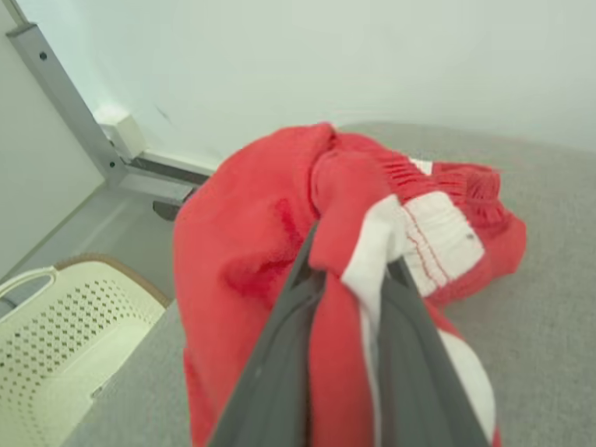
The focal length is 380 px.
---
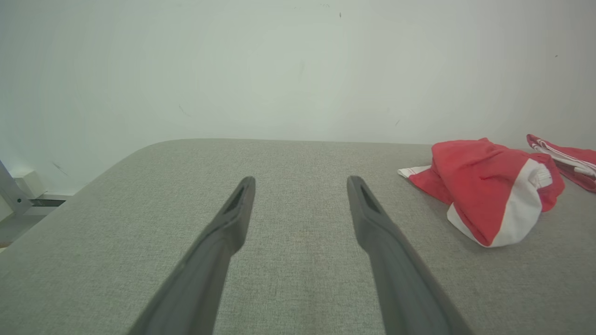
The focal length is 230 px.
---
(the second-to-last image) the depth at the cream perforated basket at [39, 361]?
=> 23.1 inches.
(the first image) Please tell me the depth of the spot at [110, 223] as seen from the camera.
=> 32.2 inches.
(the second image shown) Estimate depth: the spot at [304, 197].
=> 11.4 inches.
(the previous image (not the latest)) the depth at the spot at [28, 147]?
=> 26.2 inches.
